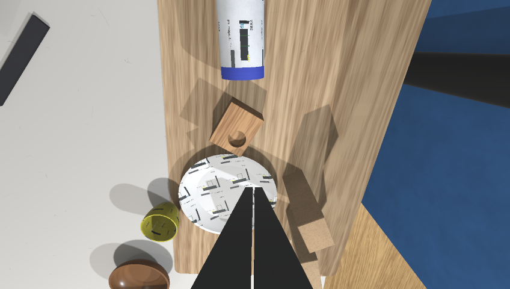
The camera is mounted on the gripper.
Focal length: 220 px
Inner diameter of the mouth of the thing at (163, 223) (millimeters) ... 56
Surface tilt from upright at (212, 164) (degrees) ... 63
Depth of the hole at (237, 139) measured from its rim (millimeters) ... 9
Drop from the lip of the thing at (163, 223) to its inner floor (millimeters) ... 43
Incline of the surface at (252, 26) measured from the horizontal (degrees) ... 29
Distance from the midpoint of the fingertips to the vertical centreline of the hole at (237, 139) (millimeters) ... 37
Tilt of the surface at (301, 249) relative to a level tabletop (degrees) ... 90
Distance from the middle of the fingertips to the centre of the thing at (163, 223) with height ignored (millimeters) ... 242
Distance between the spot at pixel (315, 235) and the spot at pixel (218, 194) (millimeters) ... 186
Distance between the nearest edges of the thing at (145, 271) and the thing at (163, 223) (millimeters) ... 81
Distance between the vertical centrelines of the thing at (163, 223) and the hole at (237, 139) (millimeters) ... 206
